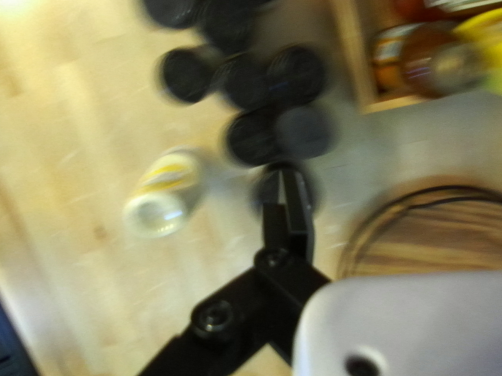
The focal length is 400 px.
Q: Splitting the picture with one vertical line so the black-lidded jar near (295, 70) and the spice jar near (427, 62) land on different sides, which side gets the spice jar near (427, 62): left or right?
A: Right.
Q: The arm nudges the spice jar near (427, 62) directly toward the black-lidded jar near (295, 70). In which image direction does the spice jar near (427, 62) move, right or left?
A: Left.
